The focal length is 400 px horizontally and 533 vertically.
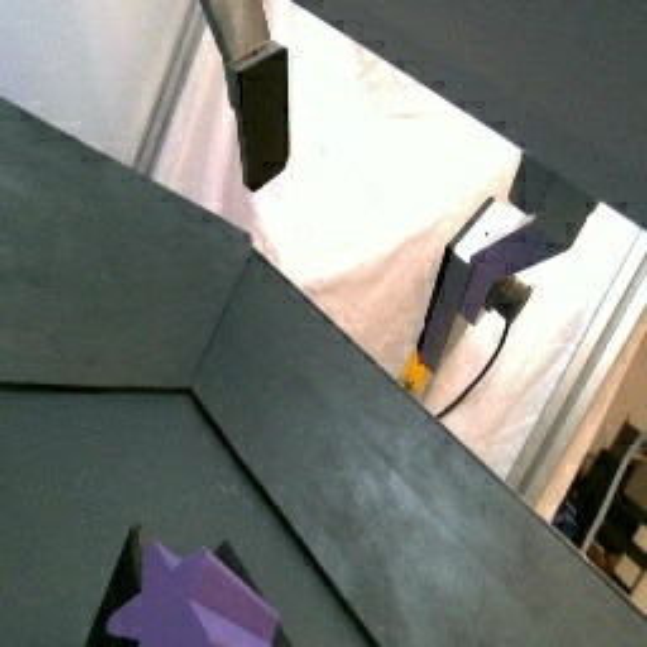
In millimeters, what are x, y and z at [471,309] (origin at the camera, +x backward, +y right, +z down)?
(-113, 45, -4)

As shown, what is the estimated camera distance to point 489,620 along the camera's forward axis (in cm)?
38.0

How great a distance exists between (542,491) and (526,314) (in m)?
0.18

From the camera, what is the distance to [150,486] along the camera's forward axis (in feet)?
1.21

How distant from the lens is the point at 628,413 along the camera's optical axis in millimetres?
3670

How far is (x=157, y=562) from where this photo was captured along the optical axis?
0.16 meters

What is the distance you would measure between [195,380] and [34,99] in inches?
24.31

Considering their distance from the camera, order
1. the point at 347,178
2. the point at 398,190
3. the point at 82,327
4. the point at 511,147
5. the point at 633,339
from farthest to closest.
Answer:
1. the point at 347,178
2. the point at 398,190
3. the point at 511,147
4. the point at 633,339
5. the point at 82,327

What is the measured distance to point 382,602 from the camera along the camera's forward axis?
0.39m

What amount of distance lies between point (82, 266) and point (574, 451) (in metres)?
0.60

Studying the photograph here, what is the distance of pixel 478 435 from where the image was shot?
55.7cm

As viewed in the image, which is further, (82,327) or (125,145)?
(125,145)

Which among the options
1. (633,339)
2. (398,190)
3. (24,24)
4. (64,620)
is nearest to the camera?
(64,620)

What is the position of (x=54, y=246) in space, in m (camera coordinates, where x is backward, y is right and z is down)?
(-0.396, -0.264, -0.061)

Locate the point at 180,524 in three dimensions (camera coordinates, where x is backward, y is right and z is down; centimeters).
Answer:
(-35.6, -12.2, 13.4)

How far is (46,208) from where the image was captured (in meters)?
0.40

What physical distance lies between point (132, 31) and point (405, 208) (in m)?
0.70

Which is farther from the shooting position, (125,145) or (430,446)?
(125,145)

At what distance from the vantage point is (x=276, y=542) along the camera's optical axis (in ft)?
1.35

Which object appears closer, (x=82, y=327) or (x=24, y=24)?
(x=82, y=327)

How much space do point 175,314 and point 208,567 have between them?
0.39 meters

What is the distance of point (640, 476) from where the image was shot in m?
3.18

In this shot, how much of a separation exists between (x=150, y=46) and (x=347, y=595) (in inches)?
37.67
